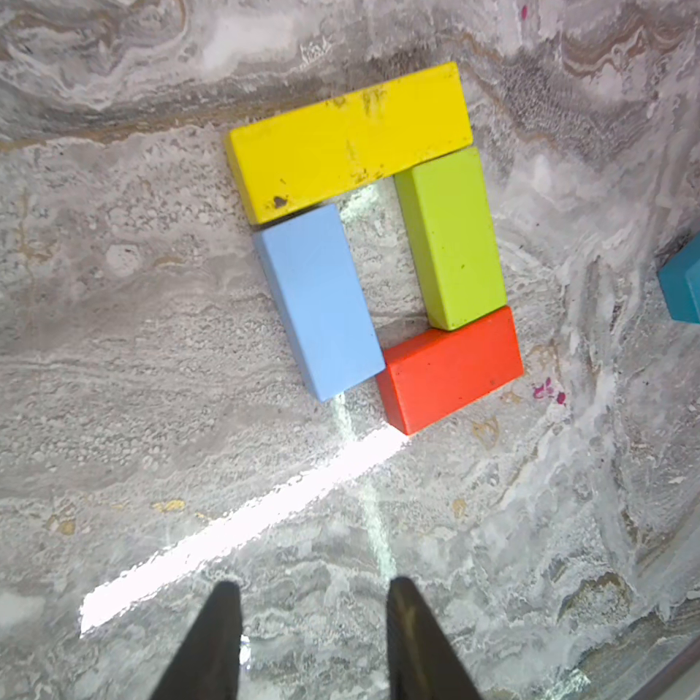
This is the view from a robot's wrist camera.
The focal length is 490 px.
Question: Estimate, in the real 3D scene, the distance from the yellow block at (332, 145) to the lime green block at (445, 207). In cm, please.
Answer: It comes to 4.9 cm.

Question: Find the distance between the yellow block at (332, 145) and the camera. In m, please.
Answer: Its depth is about 0.167 m.

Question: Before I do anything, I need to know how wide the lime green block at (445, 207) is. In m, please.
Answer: Around 0.034 m across.

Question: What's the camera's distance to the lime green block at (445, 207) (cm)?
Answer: Approximately 18.5 cm.

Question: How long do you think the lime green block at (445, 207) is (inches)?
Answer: Approximately 2.3 in.

